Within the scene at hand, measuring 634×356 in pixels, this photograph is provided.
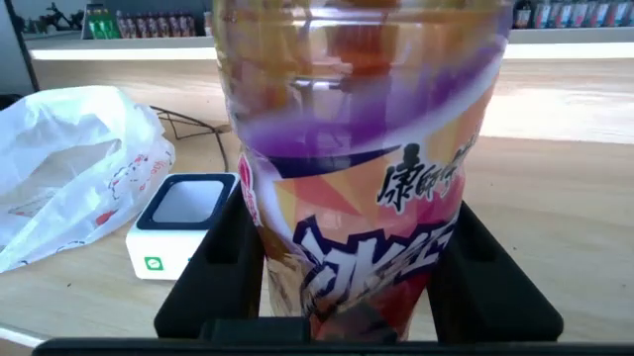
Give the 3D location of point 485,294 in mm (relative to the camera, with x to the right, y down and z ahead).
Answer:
(37, 26, 70)

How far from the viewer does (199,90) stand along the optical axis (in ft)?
2.280

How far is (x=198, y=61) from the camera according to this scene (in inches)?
25.87

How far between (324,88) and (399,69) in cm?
1.3

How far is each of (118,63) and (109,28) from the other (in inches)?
63.00

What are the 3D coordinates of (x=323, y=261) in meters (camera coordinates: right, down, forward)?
(0.002, 0.020, 0.077)

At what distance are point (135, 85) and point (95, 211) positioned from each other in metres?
0.448

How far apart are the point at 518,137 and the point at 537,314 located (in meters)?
0.582

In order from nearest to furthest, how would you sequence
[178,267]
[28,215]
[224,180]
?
1. [178,267]
2. [224,180]
3. [28,215]

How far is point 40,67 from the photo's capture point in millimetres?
656

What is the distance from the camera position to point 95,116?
1.773ft

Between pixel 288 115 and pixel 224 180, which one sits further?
pixel 224 180

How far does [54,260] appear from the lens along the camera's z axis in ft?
1.217

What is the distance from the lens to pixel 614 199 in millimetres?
415

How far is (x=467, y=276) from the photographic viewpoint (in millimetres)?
75

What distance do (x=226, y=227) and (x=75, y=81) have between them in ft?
2.966

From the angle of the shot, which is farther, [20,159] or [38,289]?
[20,159]

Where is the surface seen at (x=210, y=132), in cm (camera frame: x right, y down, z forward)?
(-21.9, -9.4, 67.1)

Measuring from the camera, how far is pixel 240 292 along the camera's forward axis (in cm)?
7.2

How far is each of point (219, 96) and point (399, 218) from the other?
2.228ft

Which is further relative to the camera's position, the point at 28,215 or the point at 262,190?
the point at 28,215

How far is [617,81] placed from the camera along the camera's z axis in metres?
0.466

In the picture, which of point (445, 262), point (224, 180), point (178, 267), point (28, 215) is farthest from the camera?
point (28, 215)
